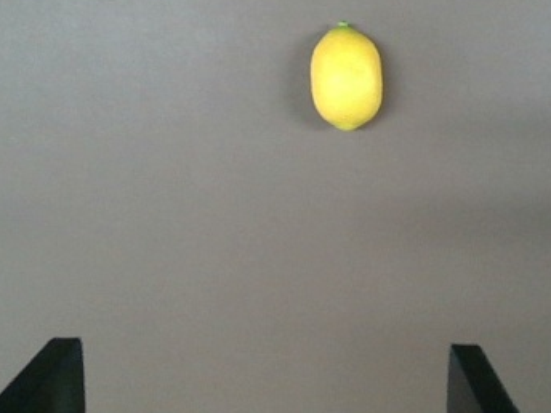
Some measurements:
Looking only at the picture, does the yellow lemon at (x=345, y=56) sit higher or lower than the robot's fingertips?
higher
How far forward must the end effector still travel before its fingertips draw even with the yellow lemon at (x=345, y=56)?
~36.5 cm
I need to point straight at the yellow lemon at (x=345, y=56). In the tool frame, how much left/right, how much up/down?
right 4.2 cm, then up 10.0 cm
